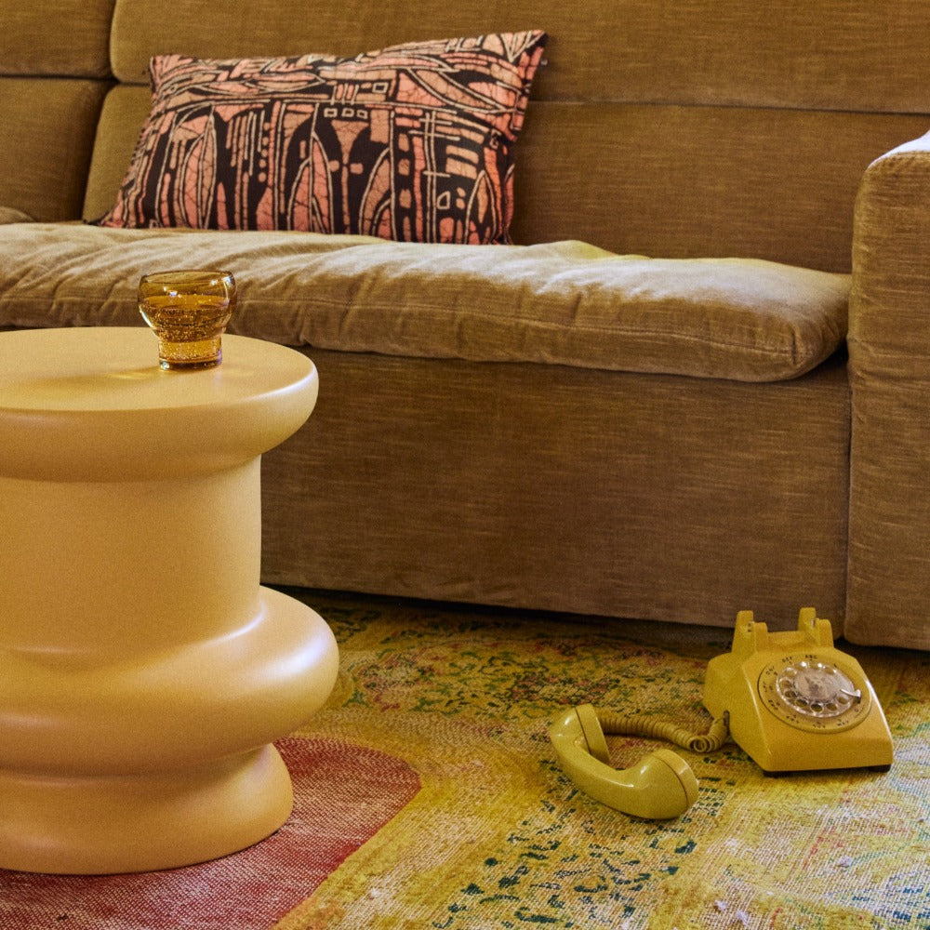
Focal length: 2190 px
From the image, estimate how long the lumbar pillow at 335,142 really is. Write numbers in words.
sixty-one centimetres
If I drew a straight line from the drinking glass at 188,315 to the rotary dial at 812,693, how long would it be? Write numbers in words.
eighty centimetres
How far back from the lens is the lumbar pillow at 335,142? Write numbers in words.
three hundred thirty-six centimetres
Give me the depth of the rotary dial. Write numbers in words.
two hundred forty-one centimetres
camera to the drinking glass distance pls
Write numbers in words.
two hundred nineteen centimetres
